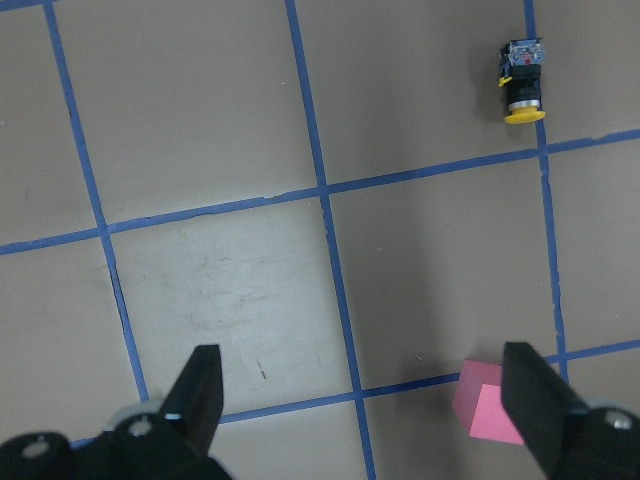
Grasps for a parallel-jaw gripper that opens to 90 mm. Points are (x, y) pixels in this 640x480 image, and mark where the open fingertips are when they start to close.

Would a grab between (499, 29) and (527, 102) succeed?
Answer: No

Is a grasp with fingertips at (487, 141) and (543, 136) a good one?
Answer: No

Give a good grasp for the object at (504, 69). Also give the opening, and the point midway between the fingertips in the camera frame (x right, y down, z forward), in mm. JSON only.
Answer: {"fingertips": [[484, 88], [541, 82]], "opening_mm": 60, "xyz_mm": [190, -158, 480]}

